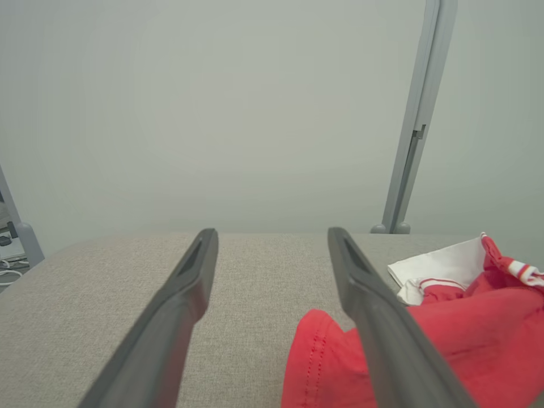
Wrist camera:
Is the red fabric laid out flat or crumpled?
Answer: Crumpled and bunched up
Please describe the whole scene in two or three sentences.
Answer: Two dark gripper fingers reach out over a plain, greyish-beige surface. A piece of red fabric with some white parts lies on the right side. Behind the surface are a pale wall and grey metal posts.
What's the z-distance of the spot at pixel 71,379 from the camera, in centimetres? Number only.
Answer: 20.9
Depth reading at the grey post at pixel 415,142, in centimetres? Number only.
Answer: 67.5
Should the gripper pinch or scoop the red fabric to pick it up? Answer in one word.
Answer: Pinch
